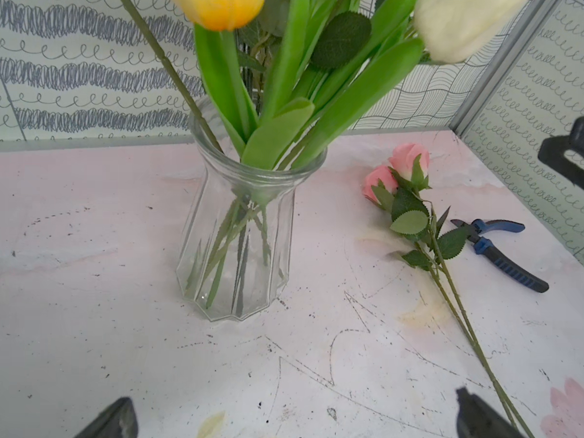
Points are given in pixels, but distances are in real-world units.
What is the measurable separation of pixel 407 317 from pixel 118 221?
1.121 ft

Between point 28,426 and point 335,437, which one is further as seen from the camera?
point 335,437

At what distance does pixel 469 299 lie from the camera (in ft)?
1.38

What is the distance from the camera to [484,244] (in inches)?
18.47

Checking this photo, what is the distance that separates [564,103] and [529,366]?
1.538 feet

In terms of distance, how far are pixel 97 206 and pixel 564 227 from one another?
0.77m

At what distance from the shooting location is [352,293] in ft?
1.24

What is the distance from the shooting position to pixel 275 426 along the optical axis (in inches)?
10.70

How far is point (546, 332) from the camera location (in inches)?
16.50

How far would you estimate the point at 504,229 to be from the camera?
0.53 meters

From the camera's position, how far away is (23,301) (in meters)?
0.28

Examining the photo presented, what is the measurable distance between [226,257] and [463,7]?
7.92 inches

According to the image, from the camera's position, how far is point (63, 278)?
1.001 ft

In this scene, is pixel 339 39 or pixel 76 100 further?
pixel 76 100

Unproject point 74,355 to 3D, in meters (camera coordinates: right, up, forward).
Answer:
(-0.179, -0.105, 0.268)

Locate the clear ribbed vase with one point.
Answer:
(237, 255)

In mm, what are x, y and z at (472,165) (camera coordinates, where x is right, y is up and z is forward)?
(358, 99, 644)

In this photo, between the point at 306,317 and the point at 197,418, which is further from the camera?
the point at 306,317
